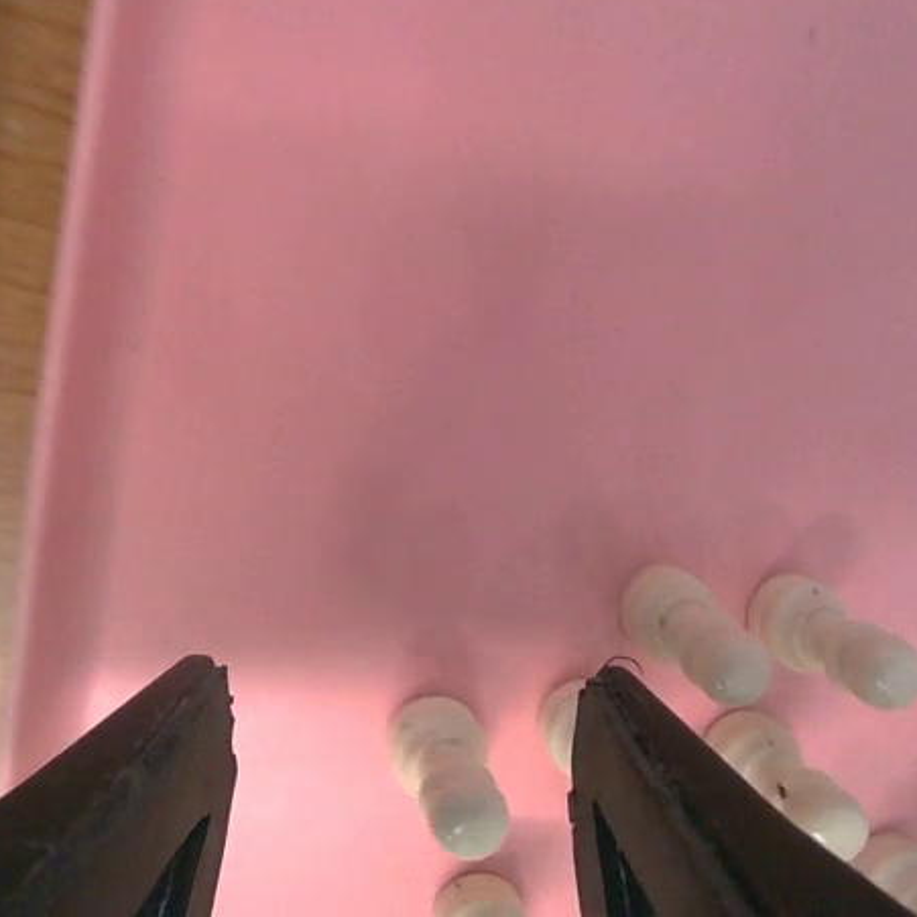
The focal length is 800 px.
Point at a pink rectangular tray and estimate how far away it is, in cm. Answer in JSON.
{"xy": [505, 275], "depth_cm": 12.7}
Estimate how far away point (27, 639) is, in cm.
11.1
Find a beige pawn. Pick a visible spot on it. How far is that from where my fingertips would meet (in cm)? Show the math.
Where the fingertips would meet: pixel (412, 710), depth ≈ 9.5 cm
Beige pawn: pixel (798, 617), depth ≈ 13.3 cm
Forward = object depth - fingertip depth = 13.3 - 9.5 = 3.8 cm
Right of the fingertips ≈ 6.5 cm
Down from the fingertips ≈ -0.2 cm
Total distance = sqrt(forward^2 + right^2 + down^2) = sqrt(3.8^2 + 6.5^2 + (-0.2)^2) = 7.5 cm
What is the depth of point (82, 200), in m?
0.112
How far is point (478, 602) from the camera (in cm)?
13.2
